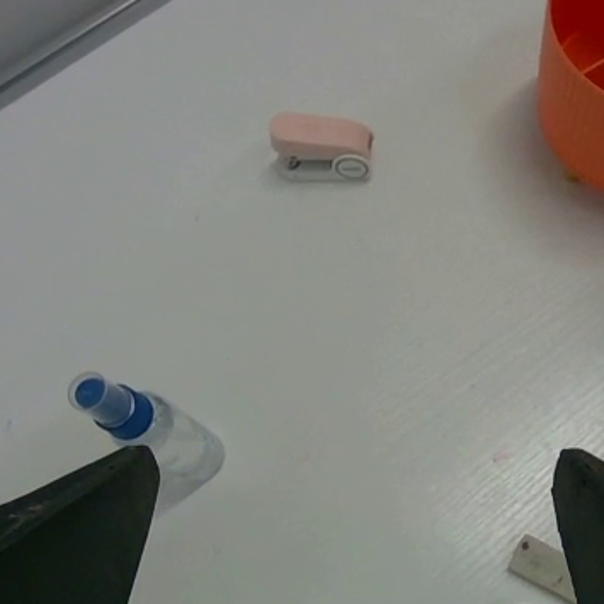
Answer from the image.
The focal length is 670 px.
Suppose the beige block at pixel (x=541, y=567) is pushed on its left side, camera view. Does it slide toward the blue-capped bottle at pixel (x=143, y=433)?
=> no
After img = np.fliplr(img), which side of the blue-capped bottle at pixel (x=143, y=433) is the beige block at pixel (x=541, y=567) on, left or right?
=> left
